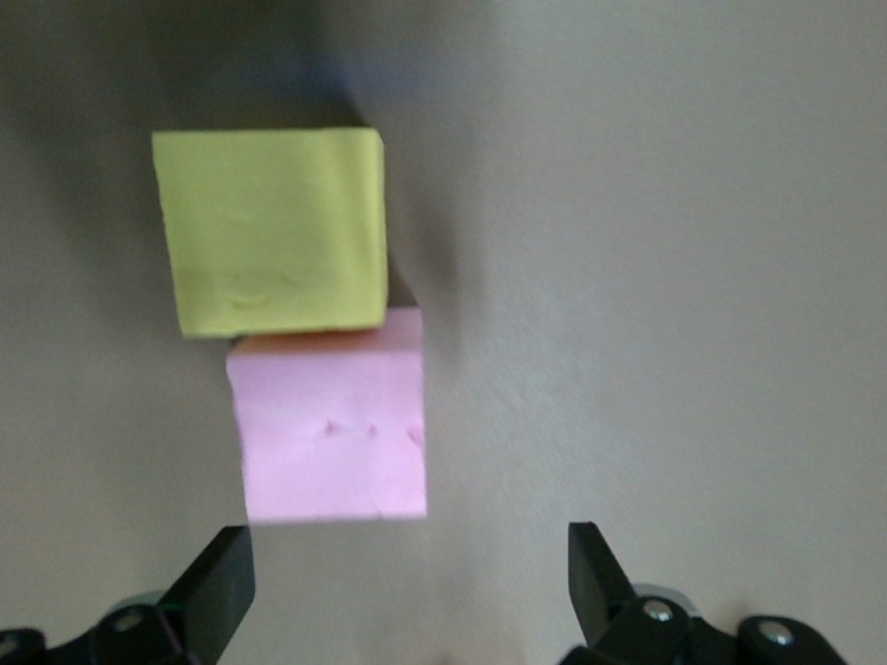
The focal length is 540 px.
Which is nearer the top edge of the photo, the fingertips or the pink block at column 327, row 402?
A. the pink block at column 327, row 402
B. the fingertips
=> A
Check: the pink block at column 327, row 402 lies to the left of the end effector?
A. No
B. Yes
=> B
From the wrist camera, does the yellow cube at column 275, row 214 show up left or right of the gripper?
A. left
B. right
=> A
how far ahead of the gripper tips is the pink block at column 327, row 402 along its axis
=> 0.010 m
